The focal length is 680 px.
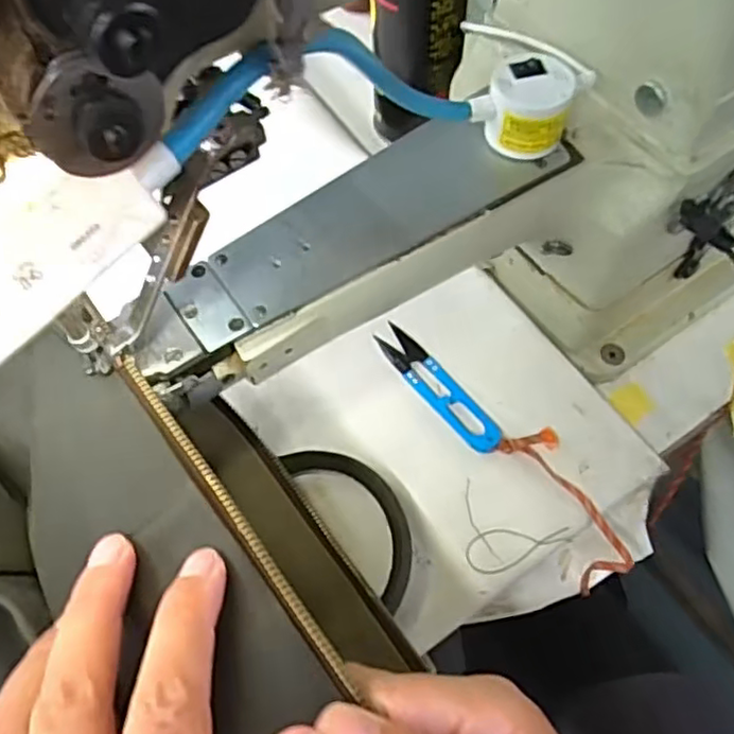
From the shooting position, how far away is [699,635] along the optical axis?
3.179 feet

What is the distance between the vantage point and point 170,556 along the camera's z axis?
231 millimetres

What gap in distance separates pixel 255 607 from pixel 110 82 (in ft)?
0.518

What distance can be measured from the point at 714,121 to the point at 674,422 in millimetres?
197

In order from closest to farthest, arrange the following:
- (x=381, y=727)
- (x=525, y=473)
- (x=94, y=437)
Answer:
1. (x=381, y=727)
2. (x=94, y=437)
3. (x=525, y=473)

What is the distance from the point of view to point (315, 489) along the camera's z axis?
390mm

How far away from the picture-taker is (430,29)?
446 mm

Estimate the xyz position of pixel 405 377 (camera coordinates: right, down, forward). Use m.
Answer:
(0.024, 0.006, 0.418)

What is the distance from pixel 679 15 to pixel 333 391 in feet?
0.852

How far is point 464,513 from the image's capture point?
1.239ft

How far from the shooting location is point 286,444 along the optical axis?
0.407 meters

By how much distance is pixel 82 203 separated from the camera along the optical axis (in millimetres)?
163

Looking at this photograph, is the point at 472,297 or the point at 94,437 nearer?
the point at 94,437

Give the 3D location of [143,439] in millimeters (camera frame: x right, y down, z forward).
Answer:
(-82, 27, 251)

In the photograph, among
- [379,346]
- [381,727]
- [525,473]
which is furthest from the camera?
[379,346]

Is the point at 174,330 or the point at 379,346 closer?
the point at 174,330

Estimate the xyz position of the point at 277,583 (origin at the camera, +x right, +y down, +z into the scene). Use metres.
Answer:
(-0.029, 0.071, 0.224)

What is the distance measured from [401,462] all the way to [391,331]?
0.287 feet

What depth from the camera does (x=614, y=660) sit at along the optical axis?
49.5 centimetres

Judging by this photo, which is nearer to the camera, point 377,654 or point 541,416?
point 377,654

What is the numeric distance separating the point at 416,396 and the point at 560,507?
10.3 centimetres

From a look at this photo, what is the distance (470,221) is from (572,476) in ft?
0.532

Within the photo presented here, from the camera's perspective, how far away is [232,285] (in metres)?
0.291
